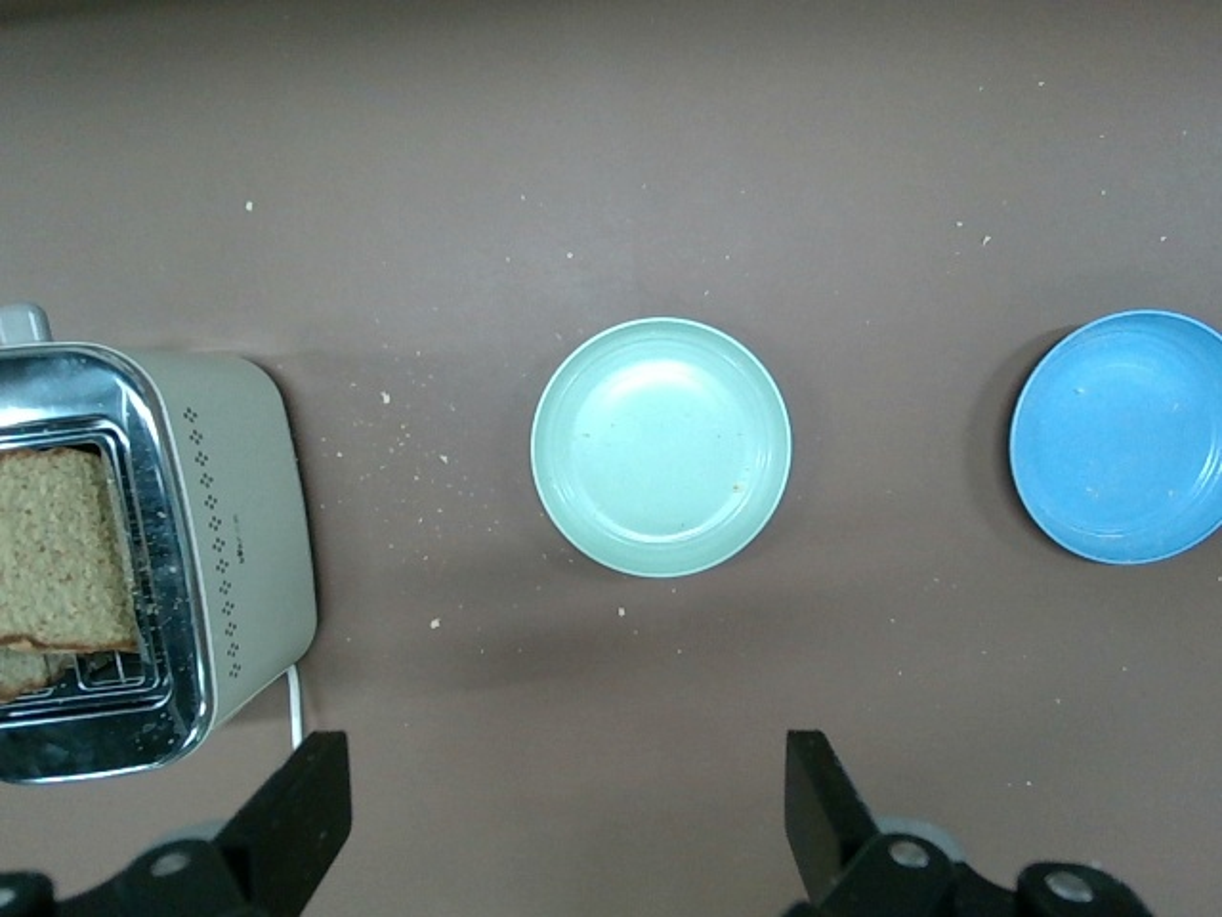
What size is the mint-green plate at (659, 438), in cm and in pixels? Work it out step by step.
Real size ≈ 19.8 cm
Opposite edges: (531, 447), (789, 447)
Apparent size = 789 − 531 = 258 px
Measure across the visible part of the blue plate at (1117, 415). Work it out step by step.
Real size ≈ 19.4 cm
Opposite edges: (1116, 314), (1116, 562)
Apparent size = 562 − 314 = 248 px
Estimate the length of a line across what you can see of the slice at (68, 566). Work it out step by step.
Real size ≈ 10.8 cm
Opposite edges: (68, 449), (68, 650)
Apparent size = 650 − 449 = 201 px
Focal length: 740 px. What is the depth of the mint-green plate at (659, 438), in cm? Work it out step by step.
Distance from the camera = focal length × real size / apparent size = 740 × 19.8 / 258 = 56.8 cm
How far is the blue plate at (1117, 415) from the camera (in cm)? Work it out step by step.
Distance from the camera = focal length × real size / apparent size = 740 × 19.4 / 248 = 57.9 cm
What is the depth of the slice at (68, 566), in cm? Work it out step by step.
Distance from the camera = focal length × real size / apparent size = 740 × 10.8 / 201 = 39.8 cm
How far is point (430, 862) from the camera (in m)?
0.625
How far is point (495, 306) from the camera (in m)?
0.573
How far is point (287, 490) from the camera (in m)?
0.549
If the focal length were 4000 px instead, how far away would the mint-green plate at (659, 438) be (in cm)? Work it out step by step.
Distance from the camera = focal length × real size / apparent size = 4000 × 19.8 / 258 = 307.0 cm
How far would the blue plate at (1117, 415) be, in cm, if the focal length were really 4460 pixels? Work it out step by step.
Distance from the camera = focal length × real size / apparent size = 4460 × 19.4 / 248 = 348.9 cm
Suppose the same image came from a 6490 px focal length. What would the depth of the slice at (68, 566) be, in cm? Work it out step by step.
Distance from the camera = focal length × real size / apparent size = 6490 × 10.8 / 201 = 348.7 cm
